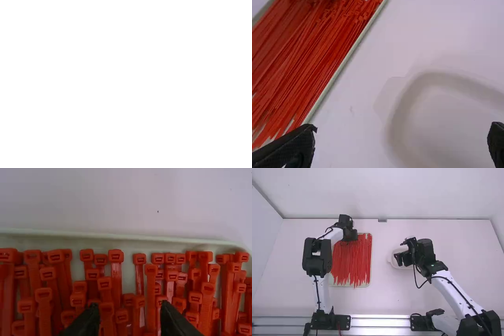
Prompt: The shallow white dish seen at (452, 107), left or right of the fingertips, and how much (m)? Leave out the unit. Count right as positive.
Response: 0.072

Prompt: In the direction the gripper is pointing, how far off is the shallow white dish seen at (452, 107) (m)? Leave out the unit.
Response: 0.142

